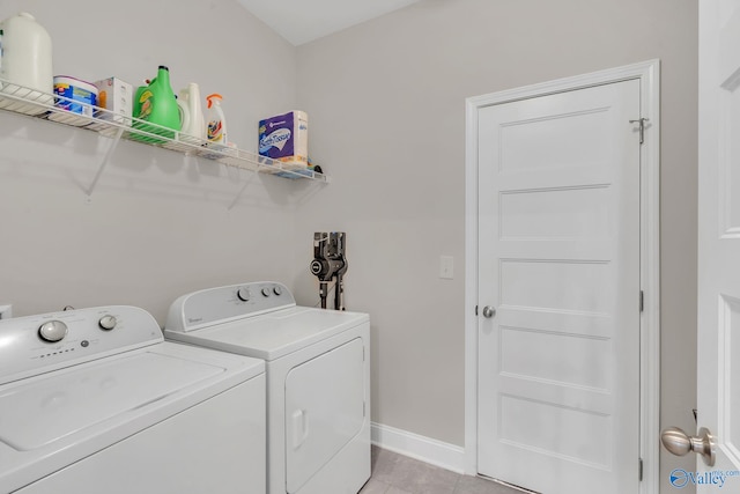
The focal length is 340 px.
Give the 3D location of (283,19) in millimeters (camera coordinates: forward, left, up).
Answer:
(2230, 558, 1477)

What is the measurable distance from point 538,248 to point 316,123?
5.49 feet

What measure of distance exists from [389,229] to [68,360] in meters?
1.60

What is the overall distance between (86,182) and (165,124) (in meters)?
0.40

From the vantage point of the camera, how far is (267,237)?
231 cm

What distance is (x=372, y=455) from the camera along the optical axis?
2123 millimetres

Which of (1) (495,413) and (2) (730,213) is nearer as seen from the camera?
(2) (730,213)

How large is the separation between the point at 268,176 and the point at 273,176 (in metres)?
0.04

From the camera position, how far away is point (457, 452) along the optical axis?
197 cm

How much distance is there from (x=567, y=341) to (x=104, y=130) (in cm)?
232

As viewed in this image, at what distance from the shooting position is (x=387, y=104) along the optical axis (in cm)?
217

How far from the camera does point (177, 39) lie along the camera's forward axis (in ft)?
5.78

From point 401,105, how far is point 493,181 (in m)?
0.74

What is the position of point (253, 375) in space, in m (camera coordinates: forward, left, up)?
(1.15, 0.39, -0.43)

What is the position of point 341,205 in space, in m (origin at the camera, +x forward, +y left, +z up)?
(2.34, 0.19, 0.28)

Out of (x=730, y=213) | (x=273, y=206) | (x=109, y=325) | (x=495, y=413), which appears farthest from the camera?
(x=273, y=206)

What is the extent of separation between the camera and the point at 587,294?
1.67 metres

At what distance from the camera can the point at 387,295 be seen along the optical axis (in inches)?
86.2

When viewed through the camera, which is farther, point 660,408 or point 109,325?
point 660,408

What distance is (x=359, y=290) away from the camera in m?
2.29

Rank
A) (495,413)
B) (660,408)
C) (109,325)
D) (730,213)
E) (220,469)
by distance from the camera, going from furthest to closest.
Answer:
(495,413), (660,408), (109,325), (220,469), (730,213)

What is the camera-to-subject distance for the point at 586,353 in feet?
5.51
